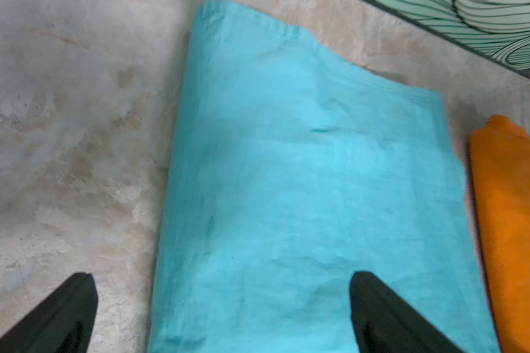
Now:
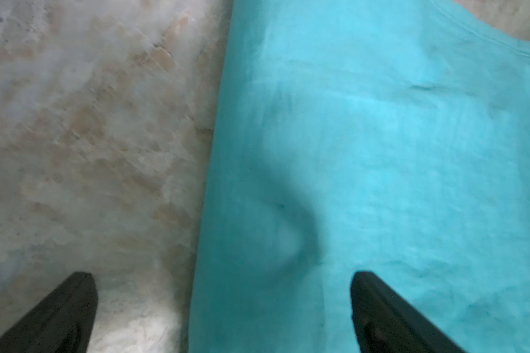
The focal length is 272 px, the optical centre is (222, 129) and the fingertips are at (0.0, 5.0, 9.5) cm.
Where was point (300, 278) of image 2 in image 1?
[227, 271]
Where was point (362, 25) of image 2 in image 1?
[269, 92]
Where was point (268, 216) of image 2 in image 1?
[202, 227]
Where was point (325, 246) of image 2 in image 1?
[245, 246]
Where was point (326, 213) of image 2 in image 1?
[245, 223]
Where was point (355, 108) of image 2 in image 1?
[265, 148]
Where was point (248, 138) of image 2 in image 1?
[188, 173]
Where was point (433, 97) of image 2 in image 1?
[330, 136]
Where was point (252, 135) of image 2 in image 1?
[192, 172]
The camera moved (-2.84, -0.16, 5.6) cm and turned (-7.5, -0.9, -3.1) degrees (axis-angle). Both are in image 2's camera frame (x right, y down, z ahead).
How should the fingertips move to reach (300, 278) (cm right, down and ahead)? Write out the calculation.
Same point in image 1: (227, 271)
Lens distortion: small
Without the rotation = (227, 271) rotated by (7.5, 0.9, 3.1) degrees = (225, 229)
Shift in x = 225 − 300 = -75 px
Pixels from centre = 225 − 222 = 3 px
Depth = (focal length × move right − pixels from centre × move ahead) / shift = (272 × (-2.84) − 3 × 5.6) / (-75) = (-772.48 − 16.8) / (-75) = -789.28 / (-75) = 10.5 cm
Right of the camera ≈ 3.0 cm
Down from the camera ≈ 5.4 cm
From the fingertips = (right, down, depth) − fingertips = (3.0, 5.4, 10.5) − (0.0, 5.0, 9.5) = (3.0, 0.4, 1.0) cm
Would closing now pinch that exact spot? maybe
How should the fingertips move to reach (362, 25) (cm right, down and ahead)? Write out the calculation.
Same point in image 1: (269, 92)
Lens distortion: small
Without the rotation = (269, 92) rotated by (7.5, 0.9, 3.1) degrees = (278, 58)
Shift in x = 278 − 362 = -84 px
Pixels from centre = 278 − 222 = 56 px
Depth = (focal length × move right − pixels from centre × move ahead) / shift = (272 × (-2.84) − 56 × 5.6) / (-84) = (-772.48 − 313.6) / (-84) = -1086.08 / (-84) = 12.9 cm
Right of the camera ≈ 6.6 cm
Down from the camera ≈ -4.6 cm
From the fingertips = (right, down, depth) − fingertips = (6.6, -4.6, 12.9) − (0.0, 5.0, 9.5) = (6.6, -9.6, 3.4) cm
Would closing now pinch that exact spot? no
